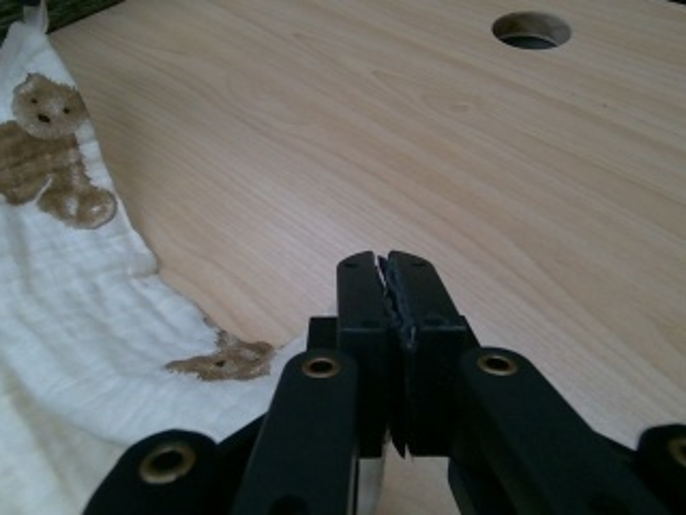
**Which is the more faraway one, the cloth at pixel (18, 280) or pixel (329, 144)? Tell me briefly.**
Pixel (329, 144) is deeper.

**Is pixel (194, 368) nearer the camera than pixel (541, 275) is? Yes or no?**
Yes

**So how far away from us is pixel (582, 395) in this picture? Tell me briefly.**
16.0 centimeters or so.

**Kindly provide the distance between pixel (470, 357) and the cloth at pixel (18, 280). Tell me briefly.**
About 18.5 centimeters.

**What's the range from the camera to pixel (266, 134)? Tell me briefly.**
It's about 25.4 centimeters away.

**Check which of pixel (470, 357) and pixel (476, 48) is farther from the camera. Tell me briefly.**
Probably pixel (476, 48).

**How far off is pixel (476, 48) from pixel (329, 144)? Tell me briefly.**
Roughly 12.8 centimeters in a straight line.

